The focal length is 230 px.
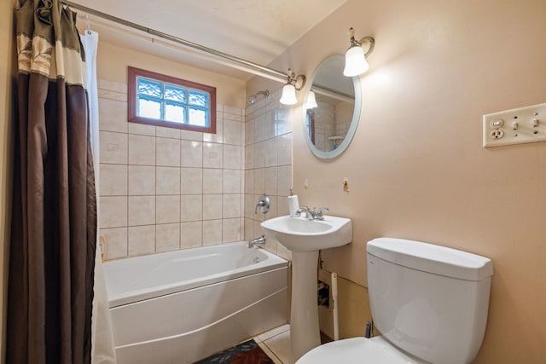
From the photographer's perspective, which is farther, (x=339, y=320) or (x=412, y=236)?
(x=339, y=320)

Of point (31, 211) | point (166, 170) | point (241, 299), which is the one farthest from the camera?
point (166, 170)

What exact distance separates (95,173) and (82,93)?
0.36 metres

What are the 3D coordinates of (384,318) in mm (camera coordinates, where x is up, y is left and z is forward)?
(-587, -479, 1000)

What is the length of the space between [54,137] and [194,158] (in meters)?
1.28

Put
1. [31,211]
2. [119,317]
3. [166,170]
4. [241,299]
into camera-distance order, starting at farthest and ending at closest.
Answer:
1. [166,170]
2. [241,299]
3. [119,317]
4. [31,211]

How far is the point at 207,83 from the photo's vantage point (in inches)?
91.9

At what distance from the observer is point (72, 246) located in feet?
3.23

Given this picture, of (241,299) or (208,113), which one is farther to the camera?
(208,113)

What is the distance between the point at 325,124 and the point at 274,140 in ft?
1.98

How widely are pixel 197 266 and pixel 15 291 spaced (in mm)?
1371

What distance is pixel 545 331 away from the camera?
0.76 m

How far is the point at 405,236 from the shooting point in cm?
112

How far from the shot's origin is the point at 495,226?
2.82ft

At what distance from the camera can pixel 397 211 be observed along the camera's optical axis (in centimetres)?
116

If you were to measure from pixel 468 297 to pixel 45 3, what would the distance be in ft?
6.50

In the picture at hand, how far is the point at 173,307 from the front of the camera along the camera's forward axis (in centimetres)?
142

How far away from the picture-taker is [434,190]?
102 centimetres

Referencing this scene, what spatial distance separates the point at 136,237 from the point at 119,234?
0.13 meters

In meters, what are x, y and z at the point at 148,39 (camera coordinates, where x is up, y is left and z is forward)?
(0.78, 0.68, 1.28)

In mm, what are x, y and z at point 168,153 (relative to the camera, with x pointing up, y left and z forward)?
(258, 957, 2129)

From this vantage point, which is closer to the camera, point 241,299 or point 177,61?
point 241,299

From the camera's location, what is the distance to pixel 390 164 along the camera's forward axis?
1.19 m
